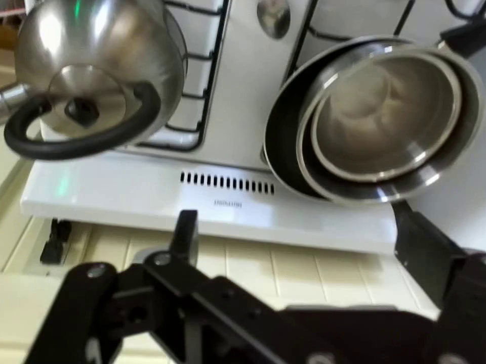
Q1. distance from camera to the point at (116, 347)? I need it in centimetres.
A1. 11.5 cm

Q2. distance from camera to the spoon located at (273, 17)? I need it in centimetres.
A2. 47.3 cm

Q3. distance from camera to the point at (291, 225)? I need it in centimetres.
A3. 59.4 cm

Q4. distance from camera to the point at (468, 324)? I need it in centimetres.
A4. 8.4 cm

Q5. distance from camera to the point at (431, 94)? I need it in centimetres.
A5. 46.7 cm

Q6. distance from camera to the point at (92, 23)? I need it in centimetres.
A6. 36.5 cm

